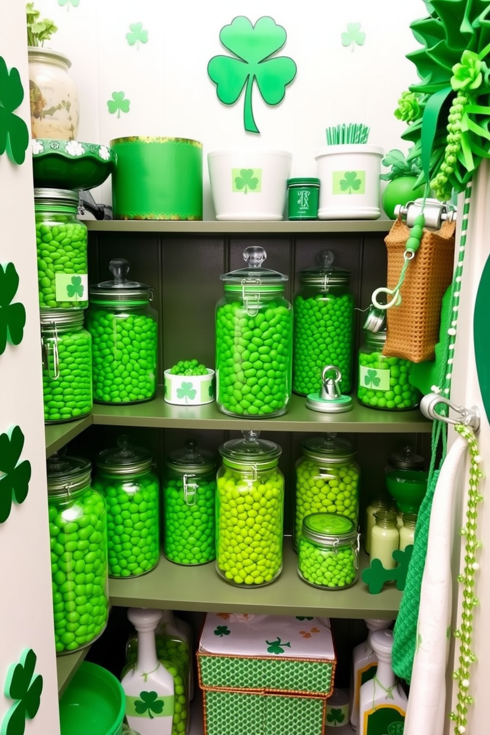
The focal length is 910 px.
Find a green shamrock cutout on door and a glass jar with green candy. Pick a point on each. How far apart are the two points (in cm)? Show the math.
Green shamrock cutout on door: at (252, 65), depth ≈ 165.4 cm
Glass jar with green candy: at (77, 553), depth ≈ 140.6 cm
Gap in the image plane ≈ 88.3 cm
Depth gap = 165.4 - 140.6 = 24.8 cm
Distance = √(gap in the image plane² + depth gap²) = √(88.3² + 24.8²) = 91.7 cm
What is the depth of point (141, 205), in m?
1.536
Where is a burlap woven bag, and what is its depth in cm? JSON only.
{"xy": [418, 291], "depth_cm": 138.0}
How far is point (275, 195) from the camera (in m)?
1.541
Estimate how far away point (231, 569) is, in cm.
158.4
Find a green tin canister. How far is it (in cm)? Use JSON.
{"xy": [157, 179], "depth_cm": 152.8}
